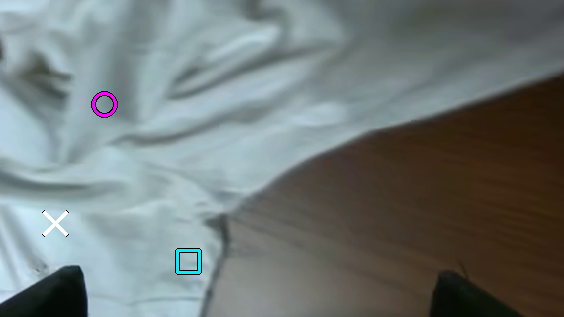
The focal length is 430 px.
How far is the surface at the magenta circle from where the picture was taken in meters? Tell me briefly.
I'd say 0.232 meters.
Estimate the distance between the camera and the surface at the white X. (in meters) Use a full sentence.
The surface at the white X sits about 0.263 meters away.
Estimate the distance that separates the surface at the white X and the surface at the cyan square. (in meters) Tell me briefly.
It's about 0.090 meters.
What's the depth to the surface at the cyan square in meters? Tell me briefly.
0.253 meters.
